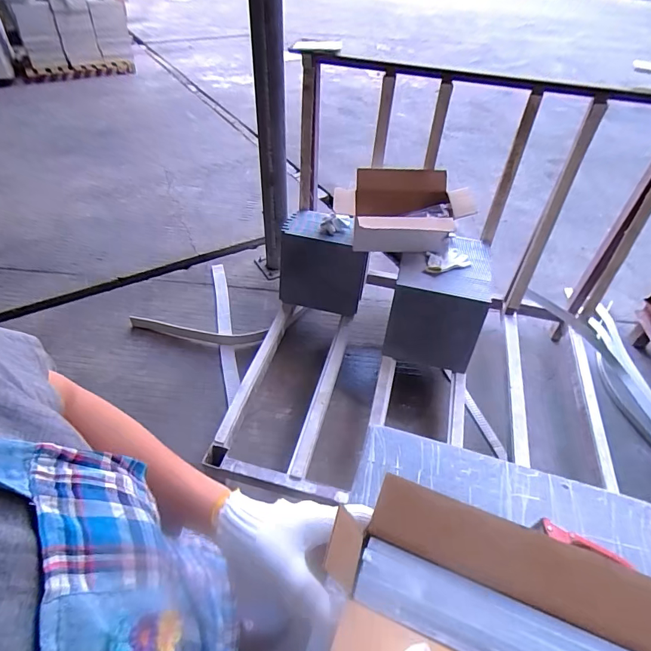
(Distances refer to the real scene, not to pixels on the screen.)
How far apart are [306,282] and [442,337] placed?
0.581 metres

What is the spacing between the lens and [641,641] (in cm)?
33.1

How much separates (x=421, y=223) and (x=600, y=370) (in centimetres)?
103.2

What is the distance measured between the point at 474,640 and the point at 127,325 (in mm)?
1868

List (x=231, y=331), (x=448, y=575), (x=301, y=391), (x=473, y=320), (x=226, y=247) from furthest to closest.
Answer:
(x=226, y=247)
(x=231, y=331)
(x=301, y=391)
(x=473, y=320)
(x=448, y=575)

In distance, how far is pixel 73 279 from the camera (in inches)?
86.28

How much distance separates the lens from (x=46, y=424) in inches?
9.41

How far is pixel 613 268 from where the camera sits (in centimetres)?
154.9

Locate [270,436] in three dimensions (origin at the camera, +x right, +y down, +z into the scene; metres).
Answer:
(-0.191, 0.390, 1.472)

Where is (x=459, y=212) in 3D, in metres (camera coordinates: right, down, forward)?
(0.451, -0.379, 1.414)

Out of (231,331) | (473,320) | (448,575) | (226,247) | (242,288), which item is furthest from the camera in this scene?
(226,247)

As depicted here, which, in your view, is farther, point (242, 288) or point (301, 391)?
point (242, 288)

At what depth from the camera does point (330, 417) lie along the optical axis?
5.090 ft

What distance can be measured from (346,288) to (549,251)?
4.593 ft

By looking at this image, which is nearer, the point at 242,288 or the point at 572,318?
the point at 572,318

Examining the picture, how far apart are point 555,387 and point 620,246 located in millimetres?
588

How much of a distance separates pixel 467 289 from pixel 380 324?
2.015 ft

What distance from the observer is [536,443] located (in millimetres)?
1551

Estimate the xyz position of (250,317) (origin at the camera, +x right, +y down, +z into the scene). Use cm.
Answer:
(-34.8, -3.7, 195.3)

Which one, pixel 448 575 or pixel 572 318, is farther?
pixel 572 318

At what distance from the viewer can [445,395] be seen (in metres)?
1.622

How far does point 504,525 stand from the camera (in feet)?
1.229

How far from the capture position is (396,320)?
5.067 ft
